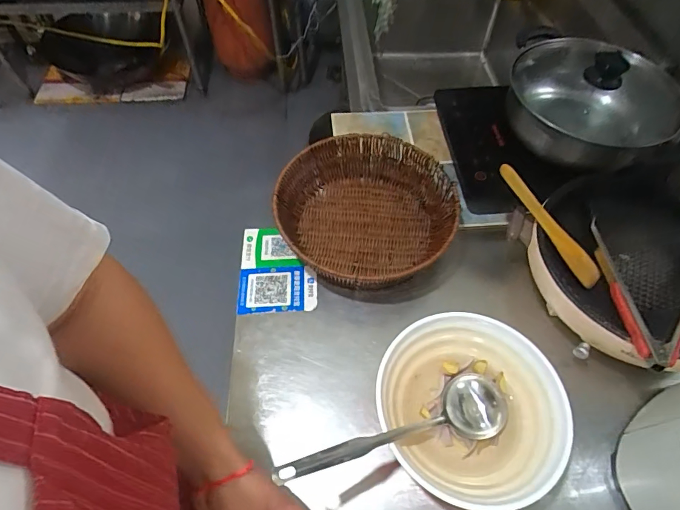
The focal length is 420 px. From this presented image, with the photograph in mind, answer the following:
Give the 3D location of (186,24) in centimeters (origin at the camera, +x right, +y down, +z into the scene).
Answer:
(-63.4, -95.5, 175.2)

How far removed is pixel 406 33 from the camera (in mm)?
1109

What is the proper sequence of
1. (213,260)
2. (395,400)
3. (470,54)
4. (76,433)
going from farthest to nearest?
(213,260) → (470,54) → (395,400) → (76,433)

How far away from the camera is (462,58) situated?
1.11 meters

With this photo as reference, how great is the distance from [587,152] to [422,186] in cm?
25.1

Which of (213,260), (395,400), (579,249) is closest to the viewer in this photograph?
(395,400)

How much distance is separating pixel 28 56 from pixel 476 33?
2116 millimetres

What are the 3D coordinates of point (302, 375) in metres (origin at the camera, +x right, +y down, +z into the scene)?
(-0.052, 0.166, 0.580)

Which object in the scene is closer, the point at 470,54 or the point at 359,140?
the point at 359,140

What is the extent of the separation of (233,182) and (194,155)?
0.23m

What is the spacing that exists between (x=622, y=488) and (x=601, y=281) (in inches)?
9.95

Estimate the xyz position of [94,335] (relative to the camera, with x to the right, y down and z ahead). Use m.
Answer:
(-0.212, 0.070, 0.365)

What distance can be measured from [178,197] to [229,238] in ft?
1.10

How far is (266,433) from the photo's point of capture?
540 mm

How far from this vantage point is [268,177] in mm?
2009

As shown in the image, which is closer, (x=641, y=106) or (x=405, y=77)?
(x=641, y=106)

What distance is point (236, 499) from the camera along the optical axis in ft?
1.25

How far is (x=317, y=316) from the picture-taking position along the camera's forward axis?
0.64 meters

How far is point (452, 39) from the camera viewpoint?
107.3 centimetres

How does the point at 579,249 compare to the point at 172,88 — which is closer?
the point at 579,249

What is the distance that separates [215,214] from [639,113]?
1841 millimetres

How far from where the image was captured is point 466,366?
0.54 meters

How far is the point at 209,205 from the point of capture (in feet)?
7.01
